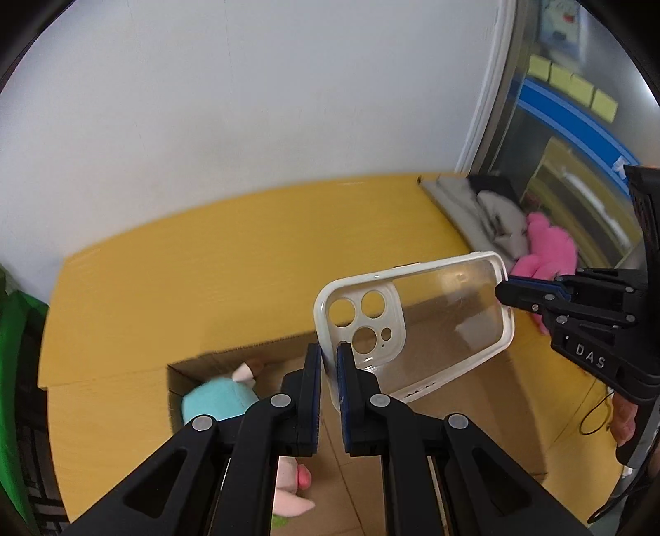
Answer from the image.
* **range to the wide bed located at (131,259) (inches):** can't see any wide bed
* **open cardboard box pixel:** (474,396)
